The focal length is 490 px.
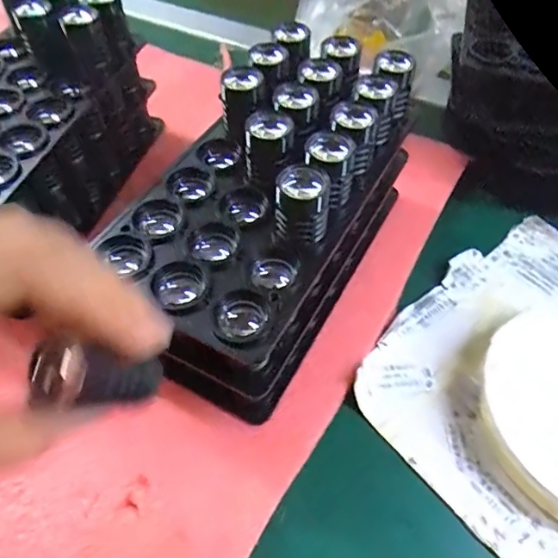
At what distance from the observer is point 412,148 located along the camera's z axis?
0.427 m

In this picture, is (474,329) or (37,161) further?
(474,329)

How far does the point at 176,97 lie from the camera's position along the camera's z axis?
45.1cm

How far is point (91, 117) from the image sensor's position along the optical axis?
293 mm

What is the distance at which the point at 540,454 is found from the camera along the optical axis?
0.240 meters

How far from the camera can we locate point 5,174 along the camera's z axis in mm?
246

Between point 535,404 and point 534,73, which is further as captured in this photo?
point 534,73

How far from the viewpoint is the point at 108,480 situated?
232 mm

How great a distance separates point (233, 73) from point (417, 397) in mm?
200

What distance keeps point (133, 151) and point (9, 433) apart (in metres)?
0.256

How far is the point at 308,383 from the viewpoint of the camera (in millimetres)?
262

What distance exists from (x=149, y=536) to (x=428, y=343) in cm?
17.9

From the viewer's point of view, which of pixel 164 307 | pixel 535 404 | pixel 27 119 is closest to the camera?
pixel 164 307

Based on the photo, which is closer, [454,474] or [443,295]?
[454,474]

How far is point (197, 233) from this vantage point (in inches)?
9.17

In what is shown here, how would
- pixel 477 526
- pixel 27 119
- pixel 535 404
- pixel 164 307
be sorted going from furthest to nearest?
pixel 27 119 → pixel 535 404 → pixel 477 526 → pixel 164 307

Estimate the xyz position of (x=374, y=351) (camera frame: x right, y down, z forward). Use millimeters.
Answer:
(54, 42, 280)

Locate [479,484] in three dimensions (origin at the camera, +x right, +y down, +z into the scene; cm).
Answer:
(9.9, 10.2, 24.2)

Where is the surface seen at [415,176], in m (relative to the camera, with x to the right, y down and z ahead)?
(0.108, -0.082, 0.389)

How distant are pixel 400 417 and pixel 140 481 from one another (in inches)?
5.33

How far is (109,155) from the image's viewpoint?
33.4 centimetres

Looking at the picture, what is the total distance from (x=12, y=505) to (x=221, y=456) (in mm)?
98

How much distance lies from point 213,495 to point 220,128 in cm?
19.2
